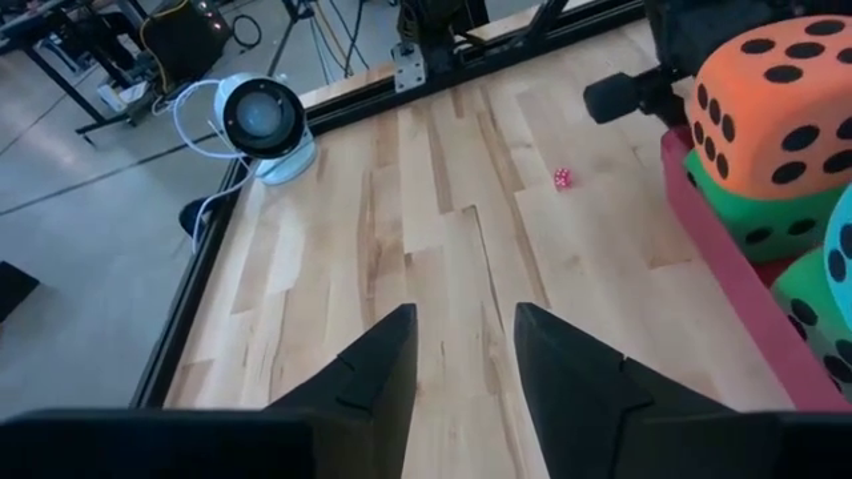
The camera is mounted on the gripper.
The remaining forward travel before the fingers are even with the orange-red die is 11.5 cm.
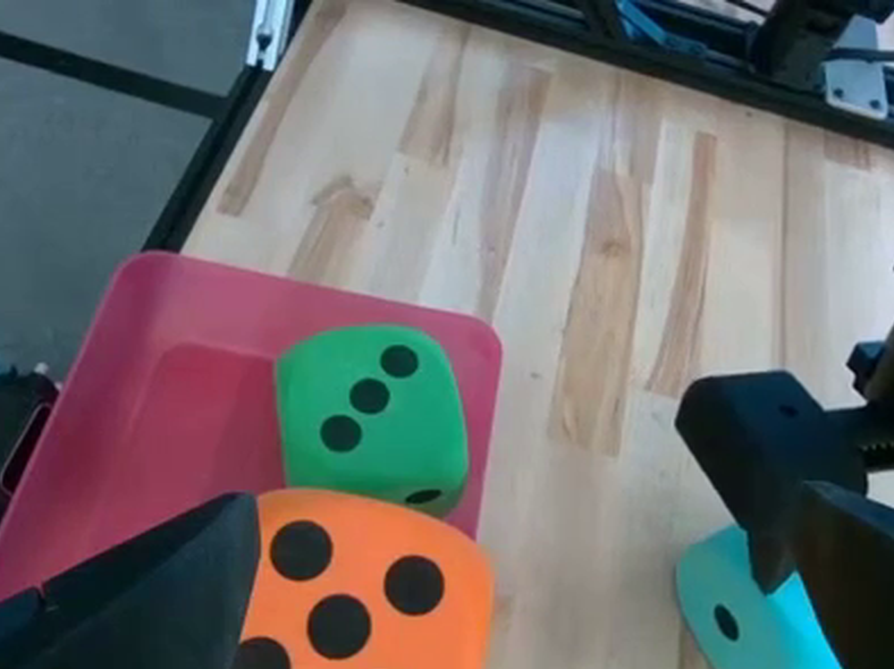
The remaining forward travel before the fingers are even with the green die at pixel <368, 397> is 20.1 cm.
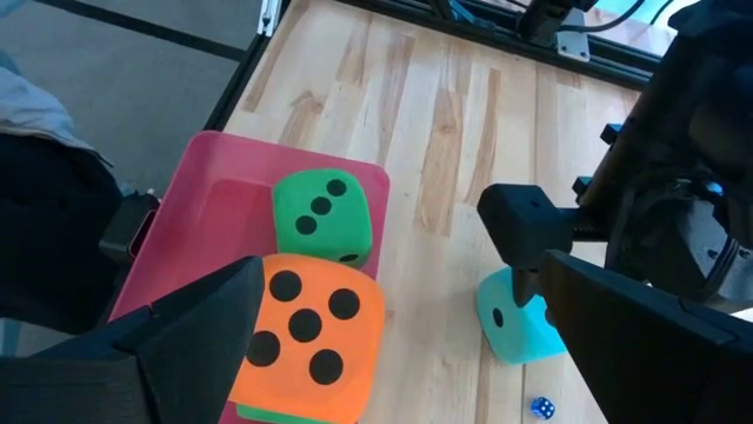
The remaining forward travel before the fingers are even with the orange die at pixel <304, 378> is 4.9 cm.
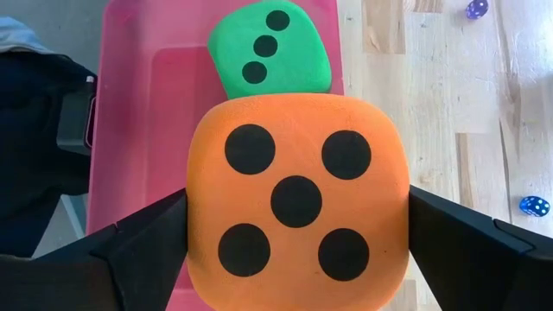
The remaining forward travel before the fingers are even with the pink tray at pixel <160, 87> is 18.8 cm.
